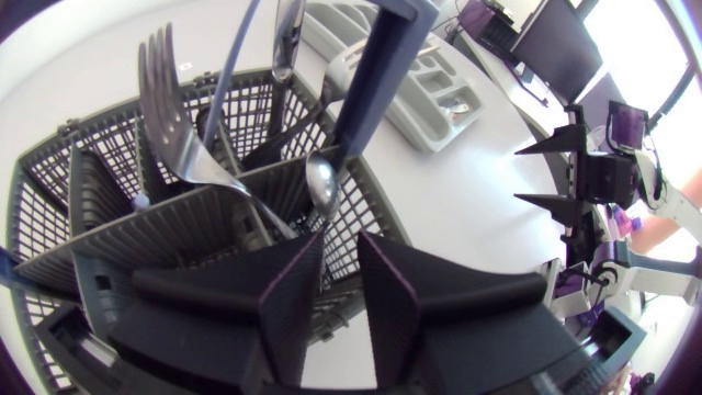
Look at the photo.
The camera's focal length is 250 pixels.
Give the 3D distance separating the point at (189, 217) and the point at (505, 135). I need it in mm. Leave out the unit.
634
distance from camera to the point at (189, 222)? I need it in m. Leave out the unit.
0.112
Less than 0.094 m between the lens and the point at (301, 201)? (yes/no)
No.
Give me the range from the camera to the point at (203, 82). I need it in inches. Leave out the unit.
5.0
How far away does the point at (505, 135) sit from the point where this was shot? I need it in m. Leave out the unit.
0.506
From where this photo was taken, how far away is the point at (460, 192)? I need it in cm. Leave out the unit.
33.2
